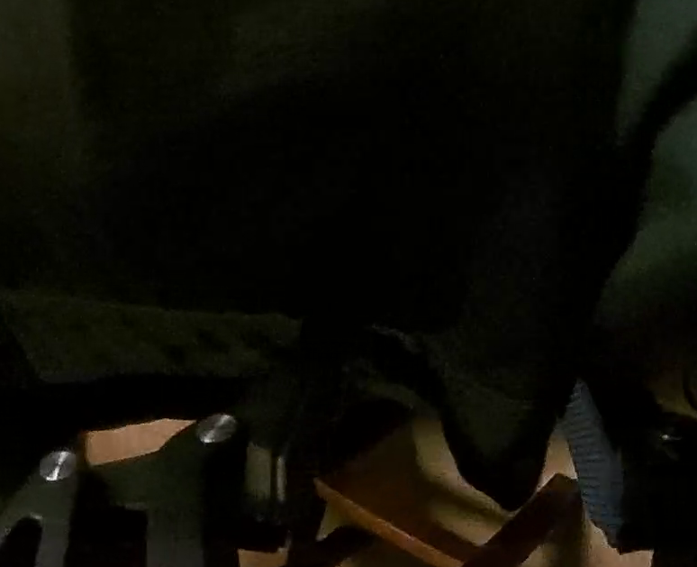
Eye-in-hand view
Query: Distance of the surface at <175, 485> from the lens in cm?
Result: 8.2
Query: Depth difference? the surface at <412, 515> vs. the surface at <694, 108>. Use cm.
Result: 47.3
Query: How much larger is the depth of the surface at <428, 528> than that of the surface at <136, 495> in cm?
Result: 43.6
Query: Depth reading at the surface at <570, 523> in cm?
Result: 58.8
Query: how far away is the surface at <42, 36> from the camera in this shot
Use cm.
Result: 12.6
Query: How far do you reckon the surface at <428, 528> is from the surface at <42, 36> in cm?
Result: 52.1
